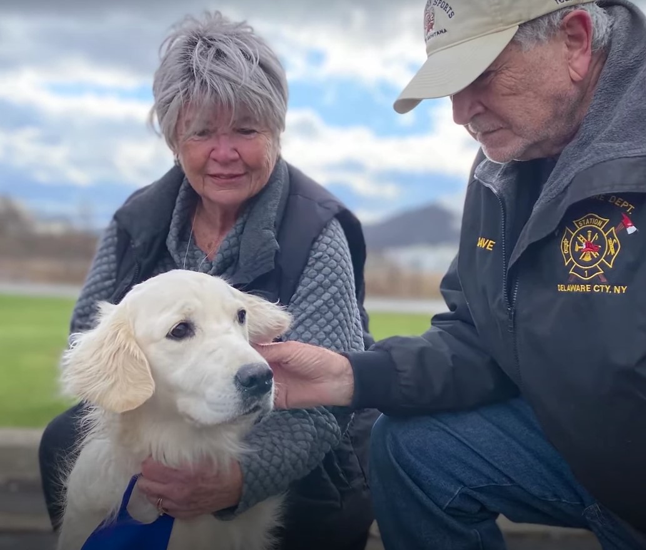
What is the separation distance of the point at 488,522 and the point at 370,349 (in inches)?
24.9

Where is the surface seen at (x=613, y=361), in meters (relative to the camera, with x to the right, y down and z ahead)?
(0.70, 0.21, 1.80)

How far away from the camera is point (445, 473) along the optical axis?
2242 millimetres

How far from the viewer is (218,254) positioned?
99.1 inches

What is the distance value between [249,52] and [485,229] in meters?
1.00

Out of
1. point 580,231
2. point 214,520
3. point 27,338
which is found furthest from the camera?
point 27,338

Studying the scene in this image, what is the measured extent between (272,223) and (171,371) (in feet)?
2.21

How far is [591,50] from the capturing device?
2.04 metres

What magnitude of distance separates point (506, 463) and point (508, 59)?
3.79 feet

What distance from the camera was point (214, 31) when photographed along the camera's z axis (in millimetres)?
2584

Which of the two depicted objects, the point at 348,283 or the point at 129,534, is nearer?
the point at 129,534

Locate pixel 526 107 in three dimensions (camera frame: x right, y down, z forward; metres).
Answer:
(0.56, -0.46, 2.07)

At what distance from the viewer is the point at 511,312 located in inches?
81.1

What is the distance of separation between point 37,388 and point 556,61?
3.53 meters

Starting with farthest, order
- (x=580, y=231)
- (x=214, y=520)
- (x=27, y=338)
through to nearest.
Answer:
1. (x=27, y=338)
2. (x=214, y=520)
3. (x=580, y=231)

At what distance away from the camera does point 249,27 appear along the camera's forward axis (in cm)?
265

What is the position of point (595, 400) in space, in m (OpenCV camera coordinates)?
(0.68, 0.31, 1.86)

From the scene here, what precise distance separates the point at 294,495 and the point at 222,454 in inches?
14.9

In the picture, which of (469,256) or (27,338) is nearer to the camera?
(469,256)

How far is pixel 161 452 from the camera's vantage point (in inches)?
88.1

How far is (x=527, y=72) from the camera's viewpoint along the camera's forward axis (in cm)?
203

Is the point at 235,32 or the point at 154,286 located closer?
the point at 154,286

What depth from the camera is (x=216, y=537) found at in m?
2.28
